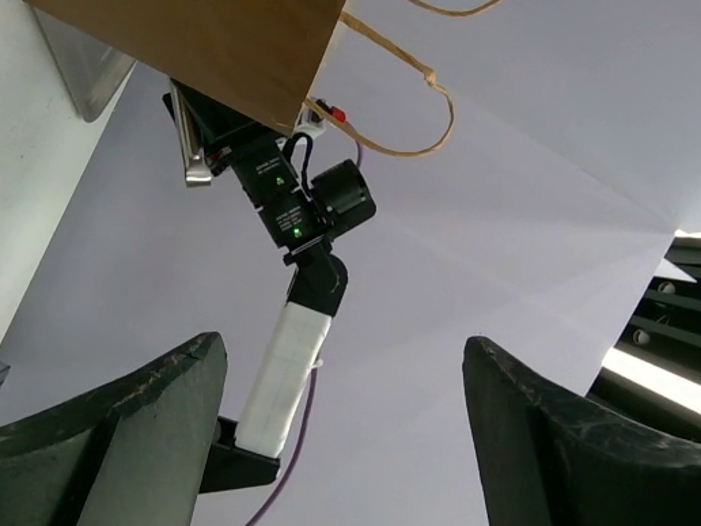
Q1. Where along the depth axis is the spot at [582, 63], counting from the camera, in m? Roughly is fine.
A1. 0.67 m.

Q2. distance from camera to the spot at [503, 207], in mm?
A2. 931 mm.

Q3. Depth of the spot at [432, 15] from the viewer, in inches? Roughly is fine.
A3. 29 in.

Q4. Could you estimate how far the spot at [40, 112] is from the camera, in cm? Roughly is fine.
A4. 60 cm.

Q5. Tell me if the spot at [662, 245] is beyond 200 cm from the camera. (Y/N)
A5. N.

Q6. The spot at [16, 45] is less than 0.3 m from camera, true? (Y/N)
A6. N.

